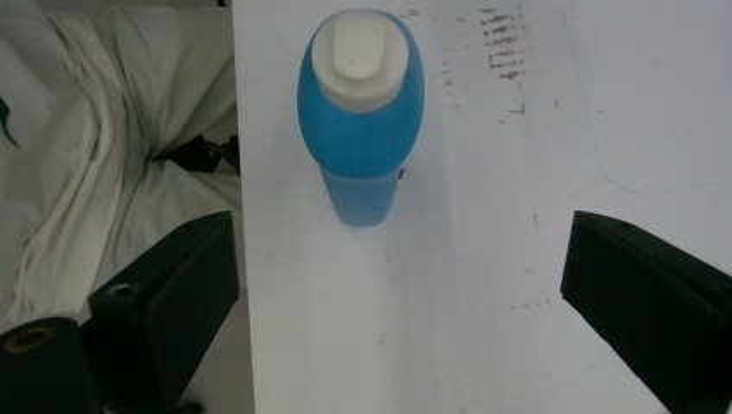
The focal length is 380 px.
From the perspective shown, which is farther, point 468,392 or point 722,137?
point 722,137

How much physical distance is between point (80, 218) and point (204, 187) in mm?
128

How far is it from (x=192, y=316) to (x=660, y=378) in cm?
9.1

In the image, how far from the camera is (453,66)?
0.329m

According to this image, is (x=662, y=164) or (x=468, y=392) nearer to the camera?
(x=468, y=392)

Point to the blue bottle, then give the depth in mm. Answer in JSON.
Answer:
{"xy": [363, 121], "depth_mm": 139}

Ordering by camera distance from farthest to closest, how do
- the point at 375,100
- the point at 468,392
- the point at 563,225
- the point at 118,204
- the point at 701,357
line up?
the point at 118,204 > the point at 563,225 > the point at 468,392 > the point at 375,100 > the point at 701,357

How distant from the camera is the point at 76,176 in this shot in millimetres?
393

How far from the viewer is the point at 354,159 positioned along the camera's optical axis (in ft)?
0.489

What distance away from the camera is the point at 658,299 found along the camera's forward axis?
6.9 centimetres

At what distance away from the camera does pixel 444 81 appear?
1.071 ft

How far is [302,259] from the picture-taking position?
0.301 m

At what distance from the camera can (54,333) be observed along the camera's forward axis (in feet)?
0.189

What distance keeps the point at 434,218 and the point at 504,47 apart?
16.8 cm

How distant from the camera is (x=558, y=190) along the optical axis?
1.018 ft

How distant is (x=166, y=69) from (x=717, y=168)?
1.896 ft

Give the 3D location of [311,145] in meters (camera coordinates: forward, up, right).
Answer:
(0.151, 0.024, -0.022)

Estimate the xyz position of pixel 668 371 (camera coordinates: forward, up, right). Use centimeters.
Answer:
(6.8, -3.0, 5.6)
